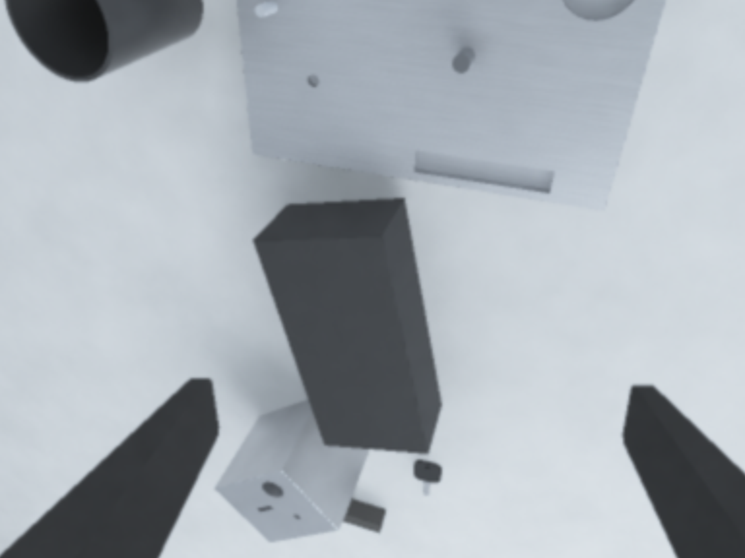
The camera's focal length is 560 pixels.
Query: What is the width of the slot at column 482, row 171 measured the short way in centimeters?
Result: 1.3
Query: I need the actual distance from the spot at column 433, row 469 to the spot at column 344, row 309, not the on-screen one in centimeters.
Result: 20.7
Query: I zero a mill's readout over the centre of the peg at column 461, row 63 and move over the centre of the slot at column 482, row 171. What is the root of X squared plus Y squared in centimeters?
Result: 6.1
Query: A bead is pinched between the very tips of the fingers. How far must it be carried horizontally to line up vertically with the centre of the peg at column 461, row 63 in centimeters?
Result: 4.8
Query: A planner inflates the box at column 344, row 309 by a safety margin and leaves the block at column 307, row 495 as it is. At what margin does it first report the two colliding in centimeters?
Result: 1.8
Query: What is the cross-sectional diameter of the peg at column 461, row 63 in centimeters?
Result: 0.9
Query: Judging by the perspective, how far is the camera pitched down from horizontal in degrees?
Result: 53
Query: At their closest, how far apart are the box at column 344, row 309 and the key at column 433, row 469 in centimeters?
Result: 6.7
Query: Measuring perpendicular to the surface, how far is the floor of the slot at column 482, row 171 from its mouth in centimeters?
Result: 0.5
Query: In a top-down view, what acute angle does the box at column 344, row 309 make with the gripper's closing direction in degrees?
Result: 80
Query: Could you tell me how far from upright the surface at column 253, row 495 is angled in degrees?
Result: 88
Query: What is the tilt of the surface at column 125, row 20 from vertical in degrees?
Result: 3
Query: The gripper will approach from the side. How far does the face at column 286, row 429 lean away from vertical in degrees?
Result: 0
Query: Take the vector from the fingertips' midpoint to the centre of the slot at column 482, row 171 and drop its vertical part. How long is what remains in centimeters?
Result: 2.0
